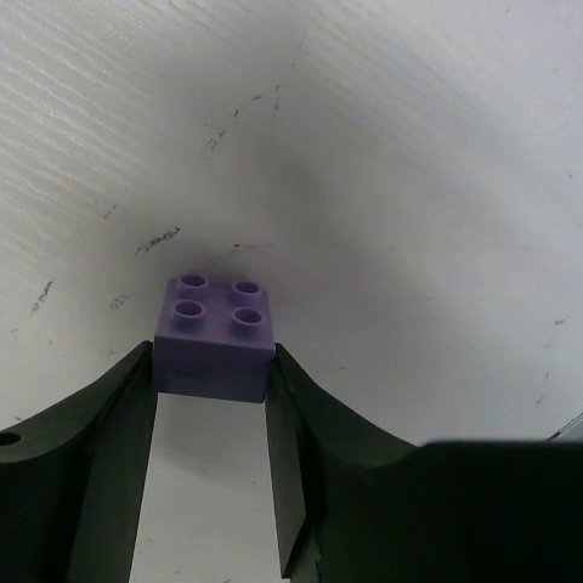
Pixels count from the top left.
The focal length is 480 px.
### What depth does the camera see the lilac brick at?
12.6 cm

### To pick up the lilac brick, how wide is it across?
3.1 cm

